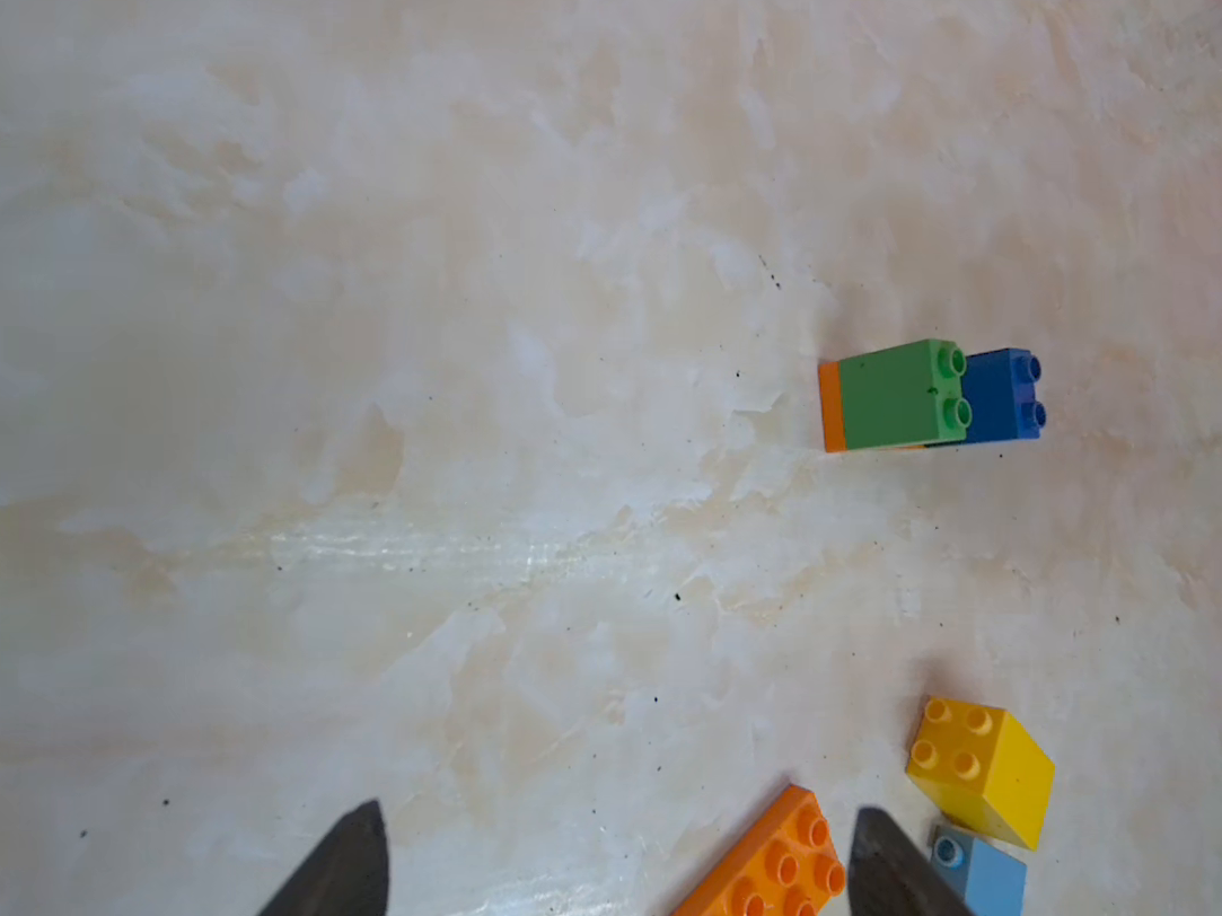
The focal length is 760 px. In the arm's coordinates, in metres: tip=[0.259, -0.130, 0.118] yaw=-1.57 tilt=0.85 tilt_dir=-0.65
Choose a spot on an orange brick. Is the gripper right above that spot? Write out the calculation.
Orange brick: at (749, 912)
Spot straight below the gripper: (364, 703)
Error right in the image ≈ 0.114 m
Error up in the image ≈ -0.066 m
Image right, in the arm's axes = (cos(yaw), sin(yaw)) = (cos(-1.57), sin(-1.57)) = (0.001, -1.000)
Image up, in the arm's axes = (-sin(yaw), cos(yaw)) = (1.000, 0.001)
Move = error right × image right + error up × image up = 0.114 × (0.001, -1.000) + (-0.066) × (1.000, 0.001) = (-0.066, -0.114) m
Goal = tip + move = (0.259, -0.130) + (-0.066, -0.114) = (0.193, -0.244) m
Distance to move = √((-0.066)² + (-0.114)²) = 0.132 m
Lined up (within 0.02 m)? 0.132 ≥ 0.02, so no
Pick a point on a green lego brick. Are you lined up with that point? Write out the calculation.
Green lego brick: at (899, 385)
Spot straight below the gripper: (364, 703)
Error right in the image ≈ 0.165 m
Error up in the image ≈ 0.086 m
Image right, in the arm's axes = (cos(yaw), sin(yaw)) = (cos(-1.57), sin(-1.57)) = (0.001, -1.000)
Image up, in the arm's axes = (-sin(yaw), cos(yaw)) = (1.000, 0.001)
Move = error right × image right + error up × image up = 0.165 × (0.001, -1.000) + 0.086 × (1.000, 0.001) = (0.086, -0.165) m
Goal = tip + move = (0.259, -0.130) + (0.086, -0.165) = (0.345, -0.295) m
Distance to move = √(0.086² + (-0.165)²) = 0.186 m
Lined up (within 0.02 m)? 0.186 ≥ 0.02, so no
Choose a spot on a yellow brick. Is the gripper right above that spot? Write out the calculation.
Yellow brick: at (983, 766)
Spot straight below the gripper: (364, 703)
Error right in the image ≈ 0.211 m
Error up in the image ≈ -0.037 m
Image right, in the arm's axes = (cos(yaw), sin(yaw)) = (cos(-1.57), sin(-1.57)) = (0.001, -1.000)
Image up, in the arm's axes = (-sin(yaw), cos(yaw)) = (1.000, 0.001)
Move = error right × image right + error up × image up = 0.211 × (0.001, -1.000) + (-0.037) × (1.000, 0.001) = (-0.037, -0.211) m
Goal = tip + move = (0.259, -0.130) + (-0.037, -0.211) = (0.222, -0.341) m
Distance to move = √((-0.037)² + (-0.211)²) = 0.214 m
Lined up (within 0.02 m)? 0.214 ≥ 0.02, so no
